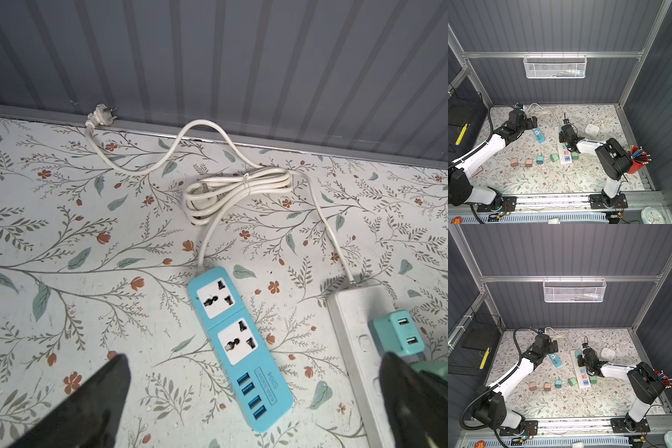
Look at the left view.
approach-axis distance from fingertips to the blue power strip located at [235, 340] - 128mm
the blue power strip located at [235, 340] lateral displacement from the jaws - left by 17mm
